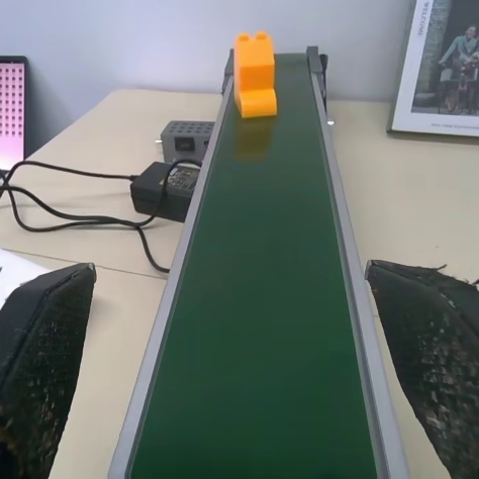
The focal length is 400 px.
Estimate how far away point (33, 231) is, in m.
0.387
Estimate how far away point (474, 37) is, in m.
0.430
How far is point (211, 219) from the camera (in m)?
0.257
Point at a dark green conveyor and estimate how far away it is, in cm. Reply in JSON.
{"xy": [259, 386], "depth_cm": 16.2}
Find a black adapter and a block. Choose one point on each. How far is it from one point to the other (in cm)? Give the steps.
Black adapter: pixel (147, 186), depth ≈ 37.4 cm
Block: pixel (255, 95), depth ≈ 37.6 cm
Difference across the image ≈ 13.4 cm
Depth difference = 37.6 - 37.4 = 0.2 cm
Distance = √(difference across the image² + depth difference²) = √(13.4² + 0.2²) = 13.4 cm
